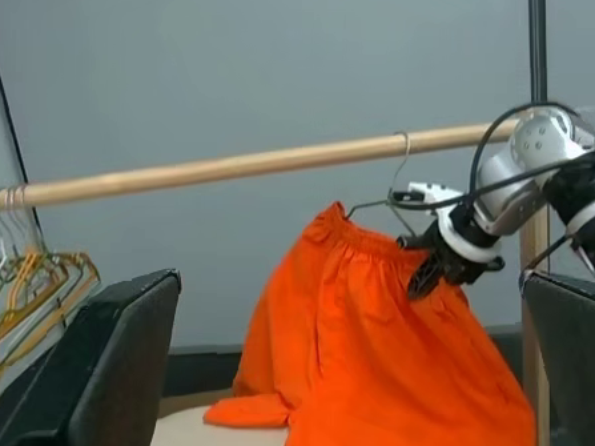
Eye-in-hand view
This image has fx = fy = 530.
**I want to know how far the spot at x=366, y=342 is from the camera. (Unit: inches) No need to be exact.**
I'd estimate 25 in.

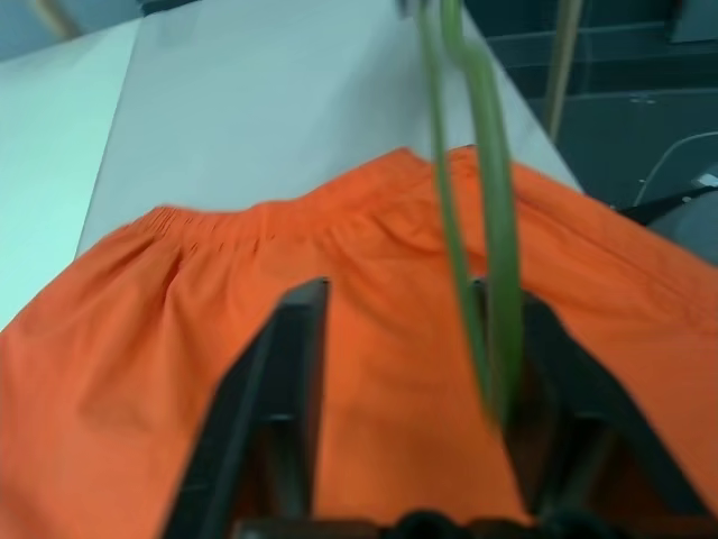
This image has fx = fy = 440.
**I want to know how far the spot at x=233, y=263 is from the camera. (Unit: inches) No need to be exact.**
I'd estimate 11 in.

